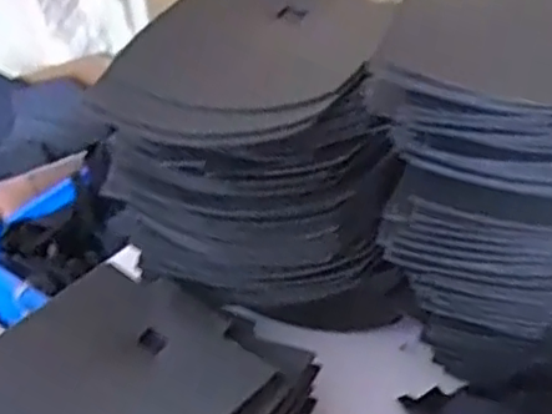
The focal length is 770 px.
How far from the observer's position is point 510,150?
19.18 inches

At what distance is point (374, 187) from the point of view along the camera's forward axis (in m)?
0.62

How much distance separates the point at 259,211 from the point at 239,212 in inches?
0.76

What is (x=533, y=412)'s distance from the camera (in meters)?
0.55

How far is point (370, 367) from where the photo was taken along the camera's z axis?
2.157 feet

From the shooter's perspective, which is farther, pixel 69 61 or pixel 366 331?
pixel 69 61

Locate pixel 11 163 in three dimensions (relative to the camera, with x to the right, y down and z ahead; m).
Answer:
(-0.534, -0.086, 1.568)

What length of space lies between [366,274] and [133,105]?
23.6 cm

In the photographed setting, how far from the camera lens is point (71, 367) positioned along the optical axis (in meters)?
0.64

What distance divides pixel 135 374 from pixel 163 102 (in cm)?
22.7

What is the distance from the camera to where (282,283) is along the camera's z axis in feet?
2.15

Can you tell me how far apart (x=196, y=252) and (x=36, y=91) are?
1021 mm

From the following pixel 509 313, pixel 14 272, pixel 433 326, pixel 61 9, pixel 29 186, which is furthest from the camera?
pixel 61 9

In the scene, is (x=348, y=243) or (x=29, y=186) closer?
(x=348, y=243)

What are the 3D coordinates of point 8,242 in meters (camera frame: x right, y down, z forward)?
(-0.385, 0.051, 1.110)

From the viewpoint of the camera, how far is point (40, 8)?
1.54 meters

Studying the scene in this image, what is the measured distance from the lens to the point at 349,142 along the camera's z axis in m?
0.60

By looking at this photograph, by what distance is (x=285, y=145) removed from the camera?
0.61 metres

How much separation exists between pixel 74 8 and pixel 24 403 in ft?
3.62

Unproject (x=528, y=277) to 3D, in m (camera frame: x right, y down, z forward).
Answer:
(0.178, 0.050, 0.534)

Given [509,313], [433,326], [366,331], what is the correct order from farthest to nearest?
[366,331] → [433,326] → [509,313]

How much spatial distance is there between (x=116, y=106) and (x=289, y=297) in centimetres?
21.4
